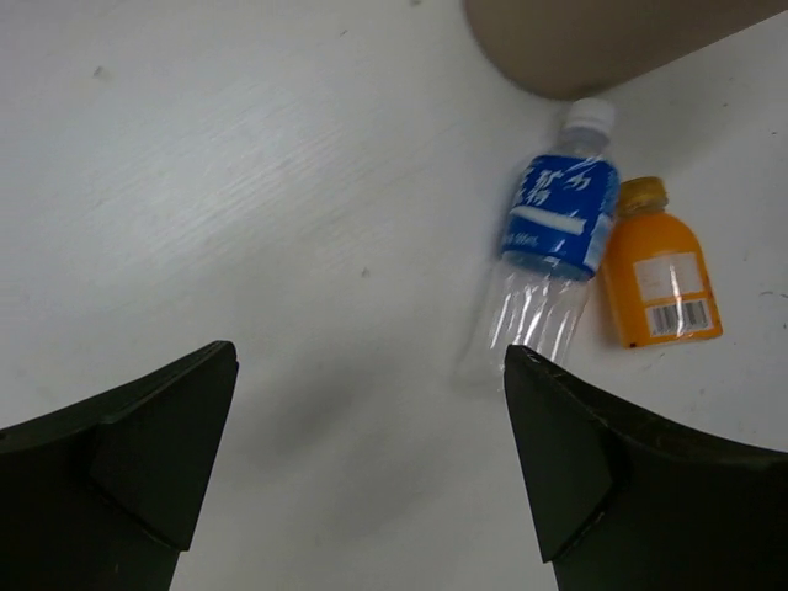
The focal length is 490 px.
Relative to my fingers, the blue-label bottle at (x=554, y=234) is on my right.
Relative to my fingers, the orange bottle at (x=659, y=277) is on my right.
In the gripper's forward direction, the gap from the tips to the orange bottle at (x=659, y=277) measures 128 mm.
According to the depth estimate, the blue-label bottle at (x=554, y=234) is 294 mm from the camera.
